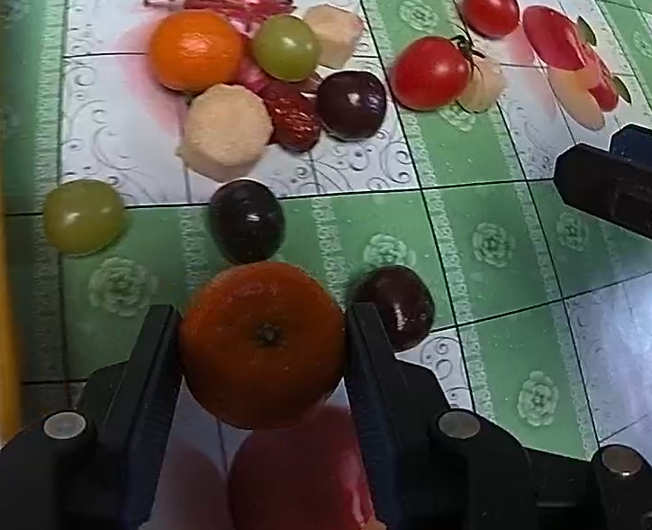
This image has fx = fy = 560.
**Question:** Find the depth of point [330, 82]. Report lengths in mm. Tell me briefly.
**Answer:** Roughly 203 mm from the viewpoint.

**Question:** Depth of the green checked fruit-print cloth at [469, 234] from the viewer? Report lengths in mm. Tell me briefly.
**Answer:** About 227 mm from the camera.

**Question:** how far behind the round orange tangerine at [262, 347], depth-wise, is point [274, 465]? Report lengths in mm. Tell me briefly.
**Answer:** Close to 68 mm.

**Question:** Estimate the distance that separates the green checked fruit-print cloth at [469, 234] and the round orange tangerine at [262, 347]. Report lengths in mm. Tell me briefly.
**Answer:** Somewhere around 144 mm.

**Question:** Looking at this photo, would you say point [624, 202] is nearer to the camera than the dark plum at [397, 306]?
**Answer:** yep

